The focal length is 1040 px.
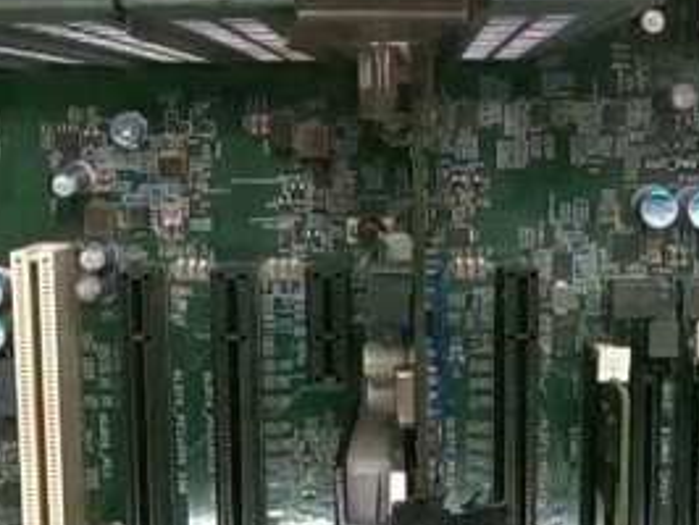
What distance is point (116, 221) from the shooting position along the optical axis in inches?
8.99

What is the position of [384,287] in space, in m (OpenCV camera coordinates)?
(0.008, 0.005, 0.225)

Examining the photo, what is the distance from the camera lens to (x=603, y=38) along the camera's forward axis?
217 millimetres

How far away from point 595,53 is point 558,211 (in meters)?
0.04

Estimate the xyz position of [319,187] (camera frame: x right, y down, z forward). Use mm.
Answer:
(-6, -16, 226)

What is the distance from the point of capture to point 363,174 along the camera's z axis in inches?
8.83

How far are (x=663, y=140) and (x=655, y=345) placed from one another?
0.149 feet

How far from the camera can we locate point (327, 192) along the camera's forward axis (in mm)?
226

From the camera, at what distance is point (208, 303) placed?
0.23 meters

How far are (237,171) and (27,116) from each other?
47 mm

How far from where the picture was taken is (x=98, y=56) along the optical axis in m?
0.19

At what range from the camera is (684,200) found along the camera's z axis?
22.0 centimetres

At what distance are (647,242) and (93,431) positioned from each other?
0.13 metres

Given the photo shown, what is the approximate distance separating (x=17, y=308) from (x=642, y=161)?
13.6 centimetres

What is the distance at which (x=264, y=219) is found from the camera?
22.7cm

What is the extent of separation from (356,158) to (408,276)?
28 millimetres

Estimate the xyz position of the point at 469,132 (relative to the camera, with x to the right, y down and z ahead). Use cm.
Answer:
(2.6, -2.8, 22.2)

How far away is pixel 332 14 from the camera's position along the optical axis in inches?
4.57
